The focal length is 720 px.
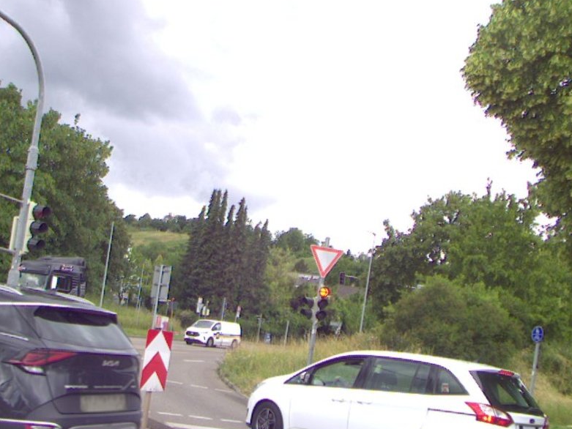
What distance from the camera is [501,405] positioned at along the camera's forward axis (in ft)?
27.8

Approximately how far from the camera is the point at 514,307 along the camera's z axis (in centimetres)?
3238

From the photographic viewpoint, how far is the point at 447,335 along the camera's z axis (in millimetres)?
26381

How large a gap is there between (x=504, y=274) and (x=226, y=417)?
23389mm

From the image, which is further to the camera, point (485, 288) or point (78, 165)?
point (78, 165)

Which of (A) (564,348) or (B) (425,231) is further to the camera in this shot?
(B) (425,231)

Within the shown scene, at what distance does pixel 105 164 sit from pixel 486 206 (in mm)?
34802

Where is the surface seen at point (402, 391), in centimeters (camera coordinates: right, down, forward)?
(146, 216, 919)

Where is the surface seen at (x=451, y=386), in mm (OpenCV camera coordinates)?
(2020, 2045, 8987)

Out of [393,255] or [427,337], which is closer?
[427,337]

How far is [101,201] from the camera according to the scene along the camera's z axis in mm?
62918

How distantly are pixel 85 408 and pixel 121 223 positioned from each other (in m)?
66.6

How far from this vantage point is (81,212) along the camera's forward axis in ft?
200

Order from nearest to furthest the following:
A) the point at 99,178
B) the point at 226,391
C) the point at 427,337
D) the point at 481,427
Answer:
the point at 481,427, the point at 226,391, the point at 427,337, the point at 99,178

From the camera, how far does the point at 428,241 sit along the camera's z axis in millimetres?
44339

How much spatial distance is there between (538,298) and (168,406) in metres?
30.5

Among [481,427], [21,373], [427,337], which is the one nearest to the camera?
[21,373]

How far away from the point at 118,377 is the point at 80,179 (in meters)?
56.4

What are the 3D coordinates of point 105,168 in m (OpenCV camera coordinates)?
(-15.34, -3.82, 60.96)

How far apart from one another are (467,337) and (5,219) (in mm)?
38996

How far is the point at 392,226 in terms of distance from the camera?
1818 inches

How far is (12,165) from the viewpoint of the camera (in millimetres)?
54715

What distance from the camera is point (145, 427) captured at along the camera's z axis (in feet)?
19.8
